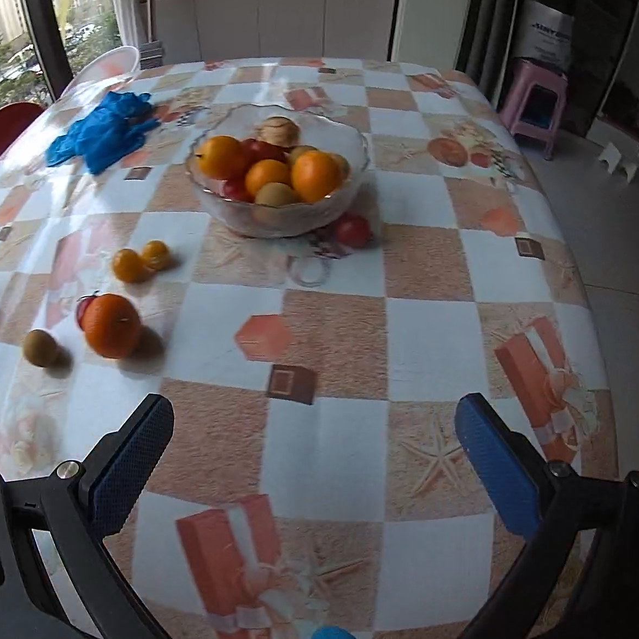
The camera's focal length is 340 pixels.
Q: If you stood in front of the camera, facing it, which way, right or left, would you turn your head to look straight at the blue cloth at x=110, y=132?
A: right
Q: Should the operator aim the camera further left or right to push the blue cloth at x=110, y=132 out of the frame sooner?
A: right
